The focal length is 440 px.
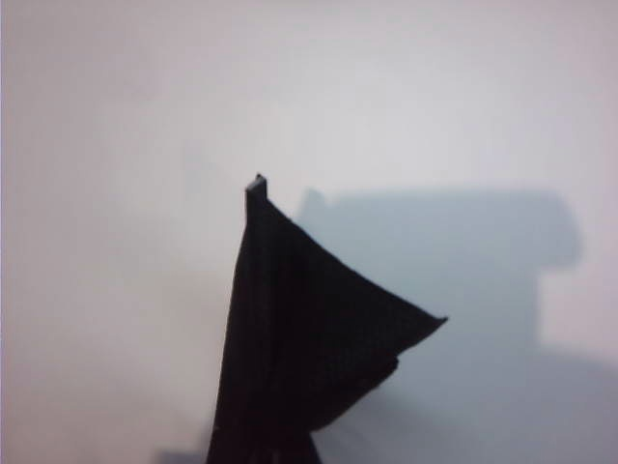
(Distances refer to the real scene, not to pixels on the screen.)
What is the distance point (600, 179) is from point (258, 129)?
0.112 metres

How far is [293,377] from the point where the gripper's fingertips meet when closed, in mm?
15

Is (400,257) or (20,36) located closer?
(400,257)

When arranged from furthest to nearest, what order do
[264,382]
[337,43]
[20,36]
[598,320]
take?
[20,36] > [337,43] > [598,320] > [264,382]

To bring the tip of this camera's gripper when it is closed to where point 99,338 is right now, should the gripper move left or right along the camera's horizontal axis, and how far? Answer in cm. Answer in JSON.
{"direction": "left", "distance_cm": 7.0}

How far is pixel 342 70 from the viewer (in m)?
0.154

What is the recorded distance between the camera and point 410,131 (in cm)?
14.7

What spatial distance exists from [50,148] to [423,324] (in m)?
0.163

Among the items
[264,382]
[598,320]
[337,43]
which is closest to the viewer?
[264,382]

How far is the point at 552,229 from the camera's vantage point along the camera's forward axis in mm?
136

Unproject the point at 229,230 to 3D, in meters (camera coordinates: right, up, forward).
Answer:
(-0.031, 0.000, 0.157)

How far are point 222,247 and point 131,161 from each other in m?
0.050

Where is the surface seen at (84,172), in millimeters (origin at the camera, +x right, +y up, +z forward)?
(-89, 22, 171)

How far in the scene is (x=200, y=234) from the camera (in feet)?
0.522

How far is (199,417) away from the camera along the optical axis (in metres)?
0.152

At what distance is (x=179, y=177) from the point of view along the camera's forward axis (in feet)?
0.535

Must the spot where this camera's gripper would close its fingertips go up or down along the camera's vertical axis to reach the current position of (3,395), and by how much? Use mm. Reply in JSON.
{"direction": "down", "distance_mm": 26}

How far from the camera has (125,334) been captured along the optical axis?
6.33 inches

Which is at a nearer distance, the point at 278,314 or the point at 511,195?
the point at 278,314

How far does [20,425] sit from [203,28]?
16.5 centimetres

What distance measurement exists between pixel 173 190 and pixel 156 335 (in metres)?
0.053

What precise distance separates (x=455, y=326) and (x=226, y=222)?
0.085m

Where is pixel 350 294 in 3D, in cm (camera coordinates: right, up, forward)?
(0.7, -1.3, 9.2)

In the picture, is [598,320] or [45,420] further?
[45,420]

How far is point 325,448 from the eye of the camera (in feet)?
0.465

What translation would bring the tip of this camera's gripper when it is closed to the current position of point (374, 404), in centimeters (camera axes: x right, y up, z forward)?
(2.8, -1.8, 4.5)

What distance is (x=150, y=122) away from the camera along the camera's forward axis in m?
0.168
